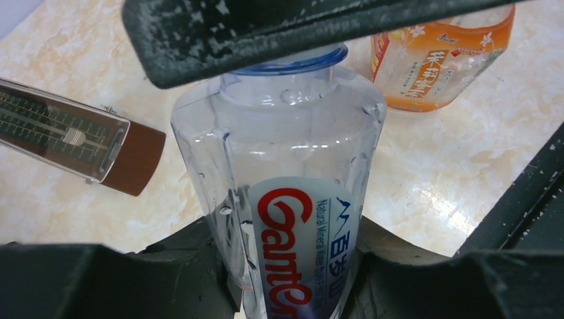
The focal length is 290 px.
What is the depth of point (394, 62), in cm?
27.6
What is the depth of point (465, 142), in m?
0.348
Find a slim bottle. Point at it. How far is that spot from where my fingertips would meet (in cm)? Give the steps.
Where the fingertips would meet: pixel (286, 197), depth ≈ 14.9 cm
Slim bottle: pixel (277, 123), depth ≈ 6.6 cm
Forward = object depth - fingertip depth = 6.6 - 14.9 = -8.3 cm
Right of the fingertips ≈ -0.2 cm
Down from the fingertips ≈ -2.8 cm
Straight-line distance = √(forward² + right² + down²) = √((-8.3)² + (-0.2)² + (-2.8)²) = 8.8 cm
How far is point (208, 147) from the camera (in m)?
0.068
